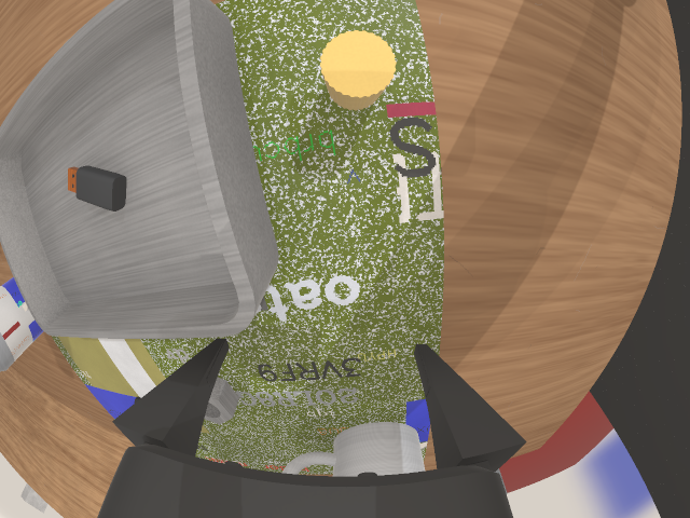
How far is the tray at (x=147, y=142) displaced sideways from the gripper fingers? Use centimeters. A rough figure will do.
That's 7 centimeters left.
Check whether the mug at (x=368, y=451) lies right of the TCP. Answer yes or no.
Yes
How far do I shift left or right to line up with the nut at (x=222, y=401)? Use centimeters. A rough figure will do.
My estimate is 6 centimeters left.
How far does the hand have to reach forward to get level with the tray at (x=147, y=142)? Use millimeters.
Around 8 millimeters forward.
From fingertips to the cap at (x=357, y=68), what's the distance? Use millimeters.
114 millimeters.
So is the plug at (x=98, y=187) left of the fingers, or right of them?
Pretty sure it's left.
